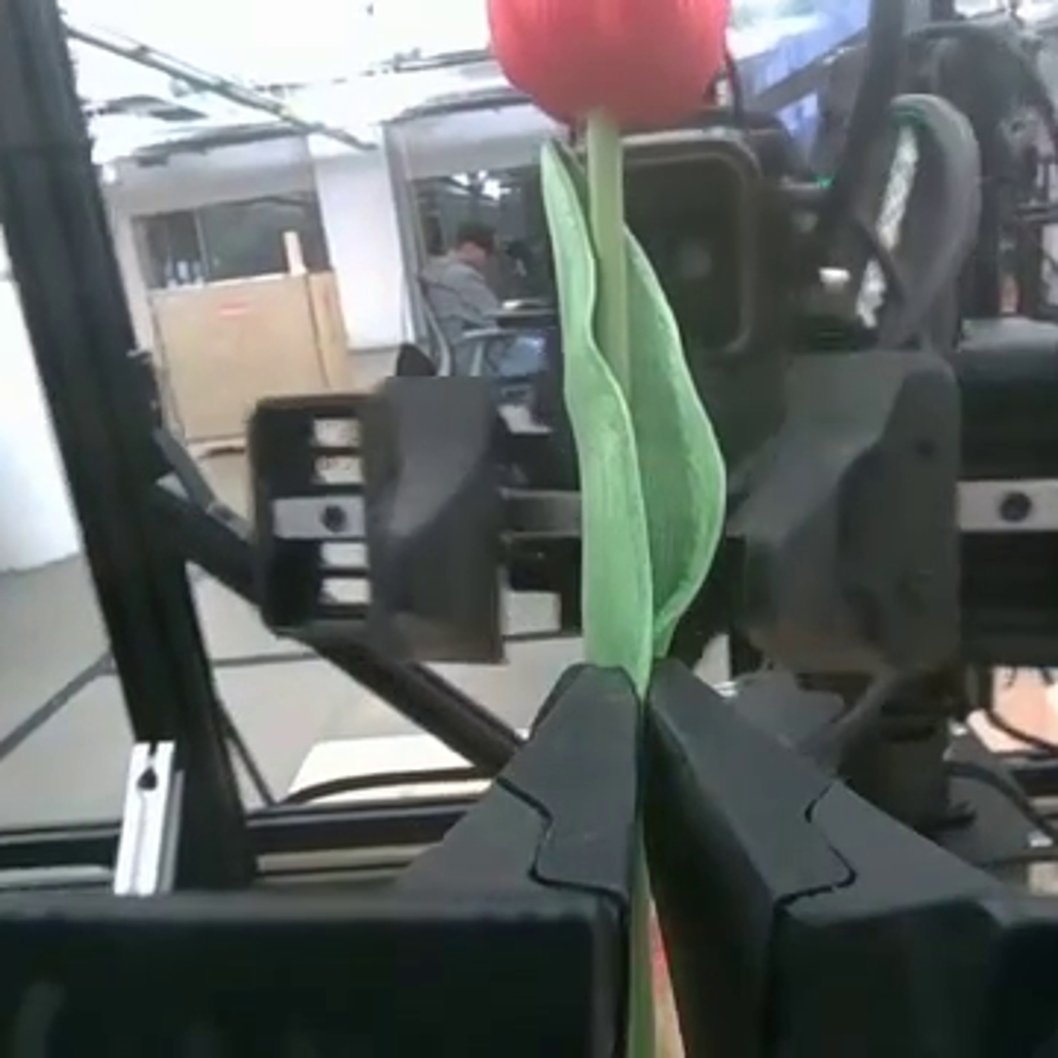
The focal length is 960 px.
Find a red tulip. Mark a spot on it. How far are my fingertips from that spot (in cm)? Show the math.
Where the fingertips would meet: pixel (634, 696), depth ≈ 10.9 cm
Red tulip: pixel (606, 54), depth ≈ 11.8 cm
Ahead = object depth − fingertip depth = 11.8 − 10.9 = 0.9 cm
Right of the fingertips ≈ -0.2 cm
Down from the fingertips ≈ -7.8 cm
Straight-line distance = √(ahead² + right² + down²) = √(0.9² + (-0.2)² + (-7.8)²) = 7.9 cm
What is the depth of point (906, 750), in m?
0.463
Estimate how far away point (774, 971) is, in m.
0.061
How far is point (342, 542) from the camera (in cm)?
22.1
